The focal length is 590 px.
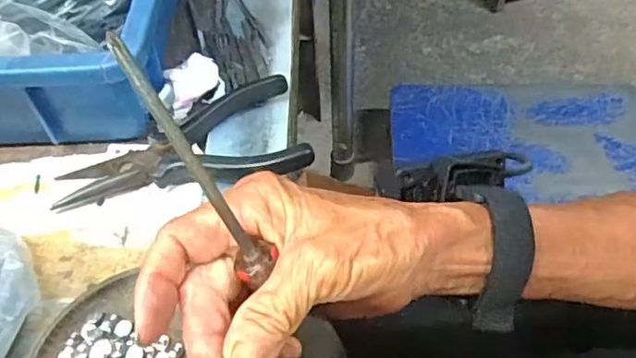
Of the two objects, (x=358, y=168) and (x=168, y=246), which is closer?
(x=168, y=246)

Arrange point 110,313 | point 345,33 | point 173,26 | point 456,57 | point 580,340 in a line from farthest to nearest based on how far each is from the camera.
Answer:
point 456,57, point 345,33, point 173,26, point 580,340, point 110,313

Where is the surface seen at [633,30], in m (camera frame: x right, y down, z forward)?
(0.783, -0.368, 1.452)

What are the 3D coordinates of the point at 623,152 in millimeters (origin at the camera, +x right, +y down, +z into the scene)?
(550, -47, 1054)

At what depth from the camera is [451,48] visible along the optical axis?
1.463 m

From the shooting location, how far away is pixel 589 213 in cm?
28.7

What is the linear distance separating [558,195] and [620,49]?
0.608 metres

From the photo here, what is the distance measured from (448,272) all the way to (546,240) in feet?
0.182

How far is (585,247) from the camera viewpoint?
28.2 centimetres

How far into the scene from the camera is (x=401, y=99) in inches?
45.54

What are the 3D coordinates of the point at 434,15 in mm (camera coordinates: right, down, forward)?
(314, -441, 1574)

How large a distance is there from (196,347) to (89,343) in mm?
88

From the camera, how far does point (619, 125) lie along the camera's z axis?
43.40 inches

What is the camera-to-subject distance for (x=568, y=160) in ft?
3.447

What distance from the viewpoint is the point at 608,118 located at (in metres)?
1.120

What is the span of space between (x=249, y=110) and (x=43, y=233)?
14.5 centimetres

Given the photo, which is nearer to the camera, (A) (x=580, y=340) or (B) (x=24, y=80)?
(B) (x=24, y=80)

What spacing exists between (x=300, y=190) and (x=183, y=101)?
18.2cm

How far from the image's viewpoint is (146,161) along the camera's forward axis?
0.353 meters

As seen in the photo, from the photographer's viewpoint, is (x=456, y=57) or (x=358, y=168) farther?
(x=456, y=57)

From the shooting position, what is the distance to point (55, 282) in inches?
12.50

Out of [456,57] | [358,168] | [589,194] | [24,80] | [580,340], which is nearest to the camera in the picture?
[24,80]

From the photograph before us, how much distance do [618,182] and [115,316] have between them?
3.148 ft
